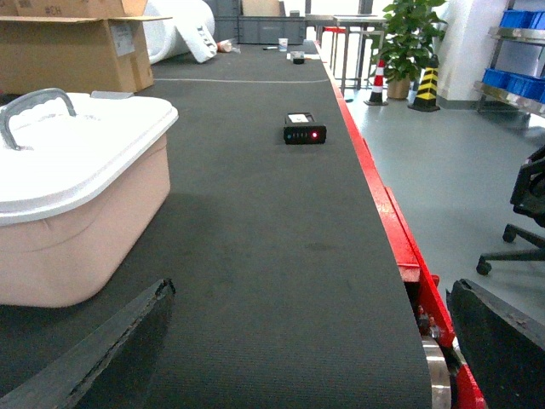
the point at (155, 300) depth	91 millimeters.
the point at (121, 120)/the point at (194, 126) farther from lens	The point at (194, 126).
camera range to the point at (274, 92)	1305 millimeters.
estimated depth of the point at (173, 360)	328 millimeters.
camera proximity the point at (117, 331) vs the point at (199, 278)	The point at (117, 331).
